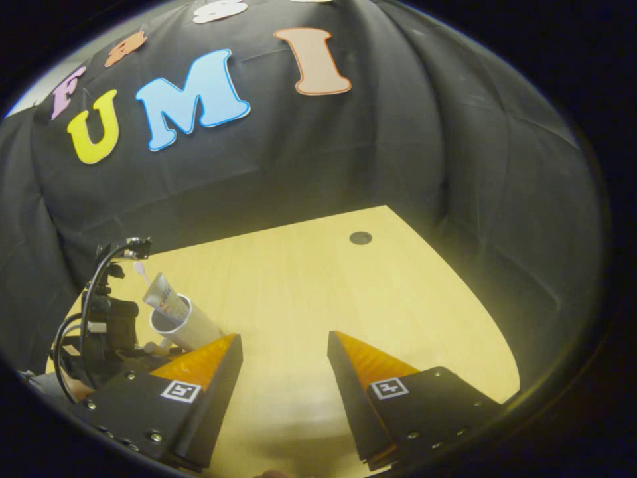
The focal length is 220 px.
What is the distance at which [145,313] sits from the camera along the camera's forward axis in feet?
1.14

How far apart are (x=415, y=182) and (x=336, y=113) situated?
32.4cm

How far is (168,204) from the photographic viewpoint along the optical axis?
57.0 centimetres

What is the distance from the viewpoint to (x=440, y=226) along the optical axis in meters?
0.64

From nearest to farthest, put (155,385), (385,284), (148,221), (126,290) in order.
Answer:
(155,385)
(385,284)
(126,290)
(148,221)

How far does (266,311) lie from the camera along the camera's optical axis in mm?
358

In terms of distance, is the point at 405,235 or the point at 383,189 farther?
the point at 383,189

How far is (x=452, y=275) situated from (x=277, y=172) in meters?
0.51

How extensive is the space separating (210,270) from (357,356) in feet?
1.57

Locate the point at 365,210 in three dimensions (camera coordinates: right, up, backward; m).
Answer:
(0.148, 0.100, -0.645)

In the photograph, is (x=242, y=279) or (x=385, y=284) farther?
(x=242, y=279)

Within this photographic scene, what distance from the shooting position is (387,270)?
0.41 metres

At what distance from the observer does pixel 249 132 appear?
0.48 metres

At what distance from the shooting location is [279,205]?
0.61 metres

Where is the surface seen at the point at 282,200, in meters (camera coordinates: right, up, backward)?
(-0.101, 0.127, -0.599)

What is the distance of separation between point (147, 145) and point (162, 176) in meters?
0.15

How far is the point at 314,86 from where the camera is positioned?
0.43 metres

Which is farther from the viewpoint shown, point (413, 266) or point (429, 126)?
point (429, 126)

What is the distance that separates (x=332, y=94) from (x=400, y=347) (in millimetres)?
644

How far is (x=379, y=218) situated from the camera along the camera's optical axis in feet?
1.92

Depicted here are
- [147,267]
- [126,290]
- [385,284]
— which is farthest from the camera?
[147,267]

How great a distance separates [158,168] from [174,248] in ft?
1.12

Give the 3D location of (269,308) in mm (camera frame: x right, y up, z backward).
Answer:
(-87, -144, -364)
